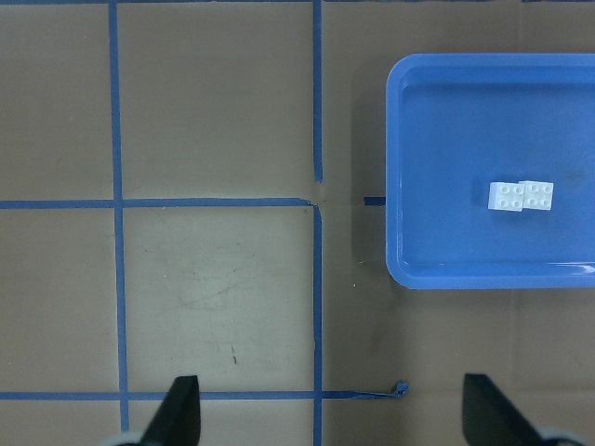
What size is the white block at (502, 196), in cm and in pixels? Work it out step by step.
Real size ≈ 3.6 cm
Edge pixels: (490, 195), (522, 198)
Size in the image = √((522 − 490)² + (198 − 195)²) = 32 px
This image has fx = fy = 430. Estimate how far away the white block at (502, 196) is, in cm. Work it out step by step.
Distance from the camera = focal length × real size ÷ size in the image = 430 × 3.6 ÷ 32 = 48.4 cm
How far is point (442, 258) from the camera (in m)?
0.52
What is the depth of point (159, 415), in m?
0.12
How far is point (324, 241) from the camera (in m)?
0.52
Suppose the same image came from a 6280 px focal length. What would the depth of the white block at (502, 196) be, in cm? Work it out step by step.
Distance from the camera = focal length × real size ÷ size in the image = 6280 × 3.6 ÷ 32 = 706.5 cm
